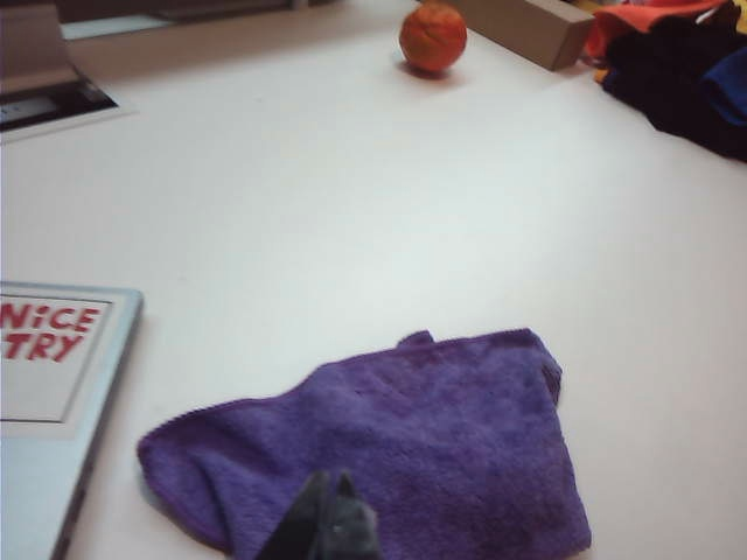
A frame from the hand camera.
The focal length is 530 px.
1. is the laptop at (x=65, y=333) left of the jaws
Yes
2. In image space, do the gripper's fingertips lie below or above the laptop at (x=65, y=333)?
Below
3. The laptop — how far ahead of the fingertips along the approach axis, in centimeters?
16.6 cm
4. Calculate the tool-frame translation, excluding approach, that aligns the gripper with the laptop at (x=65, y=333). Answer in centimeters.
Left by 15.9 cm / down by 8.0 cm
